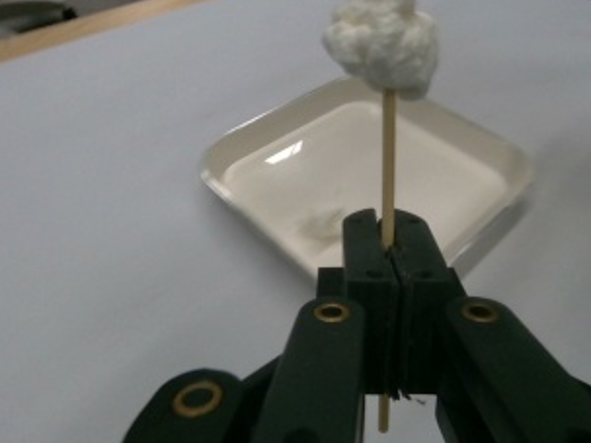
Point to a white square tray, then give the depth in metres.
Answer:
[469,170], 0.253 metres

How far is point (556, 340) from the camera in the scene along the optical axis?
178 millimetres

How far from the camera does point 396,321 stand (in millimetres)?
80

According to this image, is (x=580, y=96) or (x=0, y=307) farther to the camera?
(x=580, y=96)

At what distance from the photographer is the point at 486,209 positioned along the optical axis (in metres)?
0.231

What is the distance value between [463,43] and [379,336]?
36.5 cm

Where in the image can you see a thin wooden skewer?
(389, 153)

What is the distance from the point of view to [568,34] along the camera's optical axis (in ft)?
1.222

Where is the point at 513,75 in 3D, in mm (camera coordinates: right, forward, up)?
(178, 328, 120)

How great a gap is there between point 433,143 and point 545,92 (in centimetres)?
11.9

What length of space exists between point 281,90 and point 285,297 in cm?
18.1

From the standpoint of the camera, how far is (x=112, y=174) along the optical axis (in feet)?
0.878

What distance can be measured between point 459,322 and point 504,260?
0.538 ft

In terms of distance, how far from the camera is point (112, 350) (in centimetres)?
19.1

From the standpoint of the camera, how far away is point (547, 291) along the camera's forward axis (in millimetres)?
195

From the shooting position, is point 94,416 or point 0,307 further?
point 0,307

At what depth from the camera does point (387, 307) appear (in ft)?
0.259

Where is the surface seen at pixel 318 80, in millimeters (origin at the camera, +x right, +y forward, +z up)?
(19, 331, 110)

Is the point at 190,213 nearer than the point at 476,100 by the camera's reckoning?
Yes
